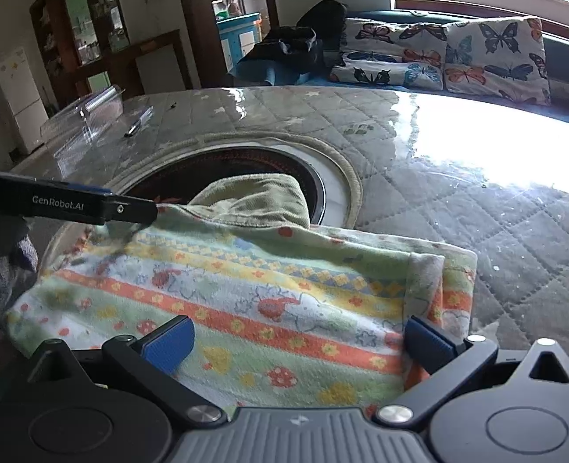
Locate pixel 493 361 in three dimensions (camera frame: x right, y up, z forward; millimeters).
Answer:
(58, -36, 72)

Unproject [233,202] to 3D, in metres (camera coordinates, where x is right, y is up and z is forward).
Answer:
(-0.041, 0.023, 0.259)

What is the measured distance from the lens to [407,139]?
1.041 ft

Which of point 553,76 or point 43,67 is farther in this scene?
point 43,67

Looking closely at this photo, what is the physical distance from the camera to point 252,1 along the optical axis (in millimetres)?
3499

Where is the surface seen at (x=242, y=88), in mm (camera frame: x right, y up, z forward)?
(-80, 264, 560)

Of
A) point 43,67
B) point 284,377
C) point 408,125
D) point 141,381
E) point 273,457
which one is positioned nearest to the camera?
point 273,457

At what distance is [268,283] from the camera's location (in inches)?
6.90

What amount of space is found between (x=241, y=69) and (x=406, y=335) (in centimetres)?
149.7

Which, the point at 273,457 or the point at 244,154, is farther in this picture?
the point at 244,154

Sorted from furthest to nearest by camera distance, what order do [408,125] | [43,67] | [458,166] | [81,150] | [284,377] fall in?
[43,67], [81,150], [408,125], [458,166], [284,377]

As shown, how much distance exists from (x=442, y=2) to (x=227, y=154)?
2051 mm

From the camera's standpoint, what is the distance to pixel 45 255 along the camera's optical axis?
271mm

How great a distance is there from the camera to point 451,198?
23.5 cm

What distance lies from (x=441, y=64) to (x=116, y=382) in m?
1.780

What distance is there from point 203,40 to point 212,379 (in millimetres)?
2809

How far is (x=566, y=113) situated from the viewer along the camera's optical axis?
106.2cm

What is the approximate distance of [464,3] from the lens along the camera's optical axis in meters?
1.430

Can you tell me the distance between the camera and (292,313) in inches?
6.19

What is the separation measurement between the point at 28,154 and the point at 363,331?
465.1 cm

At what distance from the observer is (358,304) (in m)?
0.158

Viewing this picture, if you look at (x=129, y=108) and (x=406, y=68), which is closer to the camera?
(x=129, y=108)

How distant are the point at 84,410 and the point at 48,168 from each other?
60.2 centimetres
